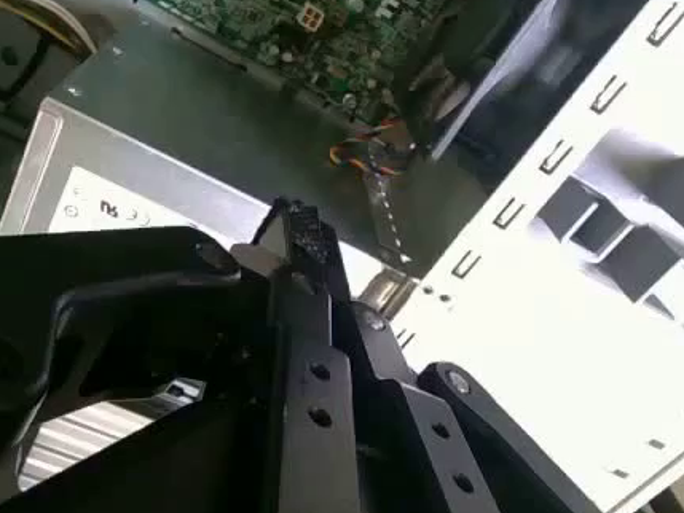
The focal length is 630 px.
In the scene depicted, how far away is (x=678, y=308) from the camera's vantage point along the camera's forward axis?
44.8cm

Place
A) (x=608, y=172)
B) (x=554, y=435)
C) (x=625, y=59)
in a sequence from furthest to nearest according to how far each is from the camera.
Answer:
(x=554, y=435), (x=608, y=172), (x=625, y=59)

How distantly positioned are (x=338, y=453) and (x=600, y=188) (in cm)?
36.0

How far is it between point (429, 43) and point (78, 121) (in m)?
0.15

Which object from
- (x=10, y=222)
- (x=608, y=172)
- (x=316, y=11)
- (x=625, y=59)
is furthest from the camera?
(x=608, y=172)

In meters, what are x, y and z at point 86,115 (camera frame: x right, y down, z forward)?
(-0.082, -0.046, 0.197)

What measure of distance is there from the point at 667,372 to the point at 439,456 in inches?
18.24

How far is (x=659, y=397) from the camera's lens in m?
0.50

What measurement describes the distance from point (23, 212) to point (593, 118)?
0.19m

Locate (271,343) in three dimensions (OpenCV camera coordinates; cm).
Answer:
(-1.1, 1.3, 9.6)

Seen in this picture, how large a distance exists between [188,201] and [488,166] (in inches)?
4.01

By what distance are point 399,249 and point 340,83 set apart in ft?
0.43

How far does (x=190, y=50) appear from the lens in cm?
32.2

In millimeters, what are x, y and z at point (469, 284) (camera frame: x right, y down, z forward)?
(43, 10, 222)

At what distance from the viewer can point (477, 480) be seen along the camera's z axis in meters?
0.09

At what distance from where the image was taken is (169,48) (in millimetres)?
305

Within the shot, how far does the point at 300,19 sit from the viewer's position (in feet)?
1.05

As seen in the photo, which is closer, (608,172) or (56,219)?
(56,219)

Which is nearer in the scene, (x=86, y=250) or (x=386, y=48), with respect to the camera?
(x=86, y=250)

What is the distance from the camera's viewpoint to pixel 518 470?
10.1 cm

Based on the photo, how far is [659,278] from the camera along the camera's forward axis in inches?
15.31

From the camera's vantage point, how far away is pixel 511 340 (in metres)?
0.46

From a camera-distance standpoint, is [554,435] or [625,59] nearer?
[625,59]
